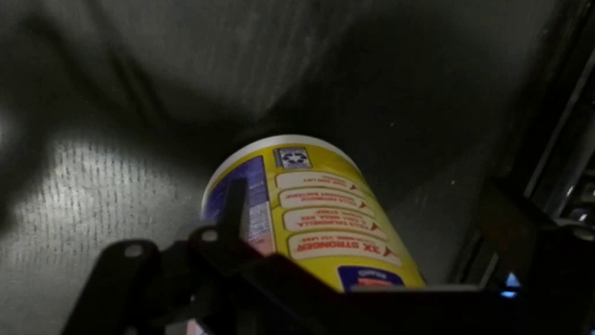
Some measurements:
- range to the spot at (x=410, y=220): 11.7 in
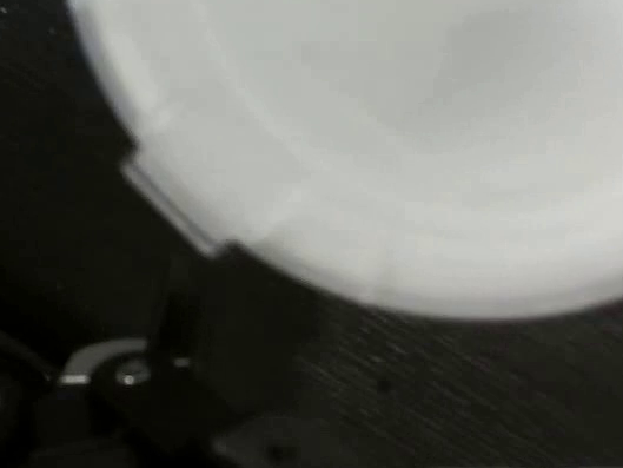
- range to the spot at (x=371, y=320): 13.1 in
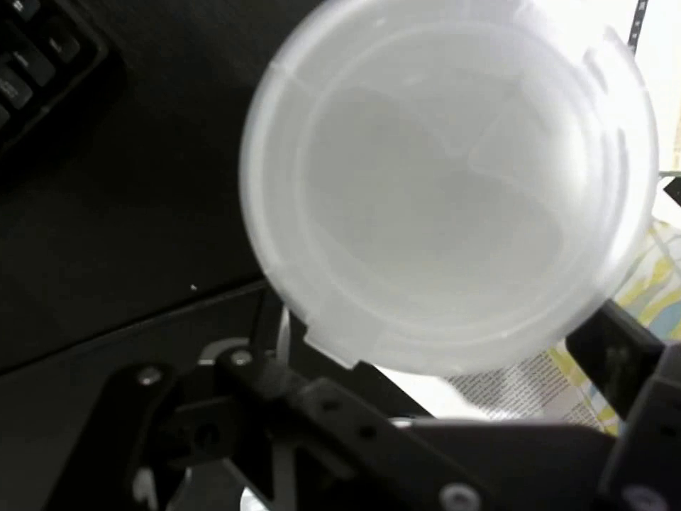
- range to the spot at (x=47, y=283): 14.4 in
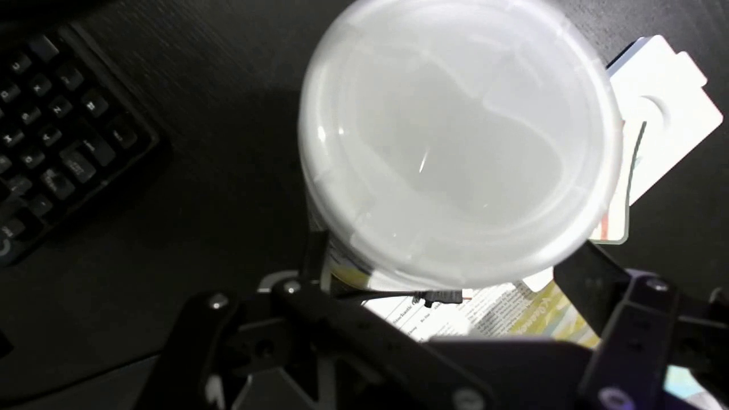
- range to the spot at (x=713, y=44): 13.4 in
